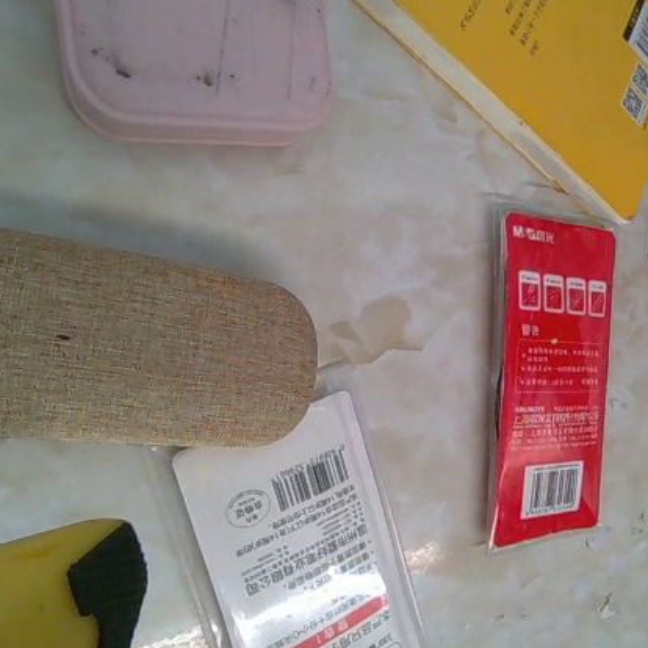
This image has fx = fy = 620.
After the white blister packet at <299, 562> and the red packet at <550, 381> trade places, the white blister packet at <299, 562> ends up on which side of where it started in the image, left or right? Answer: Right
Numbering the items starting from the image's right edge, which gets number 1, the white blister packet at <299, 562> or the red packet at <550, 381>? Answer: The red packet
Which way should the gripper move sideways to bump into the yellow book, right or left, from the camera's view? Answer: Right
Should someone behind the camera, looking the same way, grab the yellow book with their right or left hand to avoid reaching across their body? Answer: Right
